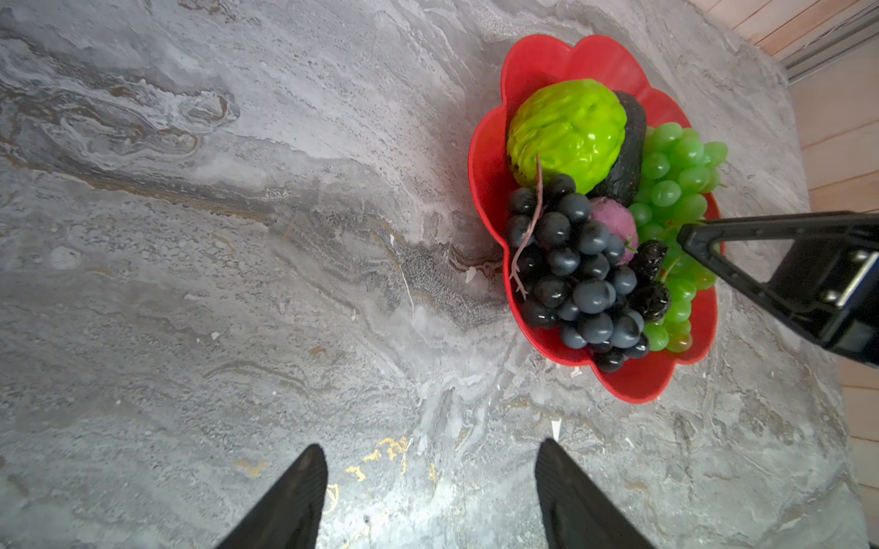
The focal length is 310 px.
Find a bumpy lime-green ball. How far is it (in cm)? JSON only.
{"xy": [569, 122], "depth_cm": 18.9}
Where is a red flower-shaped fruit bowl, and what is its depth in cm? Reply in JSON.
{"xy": [545, 61], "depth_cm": 22.2}
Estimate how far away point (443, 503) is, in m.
0.197
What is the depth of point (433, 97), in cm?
23.3
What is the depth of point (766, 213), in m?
0.419
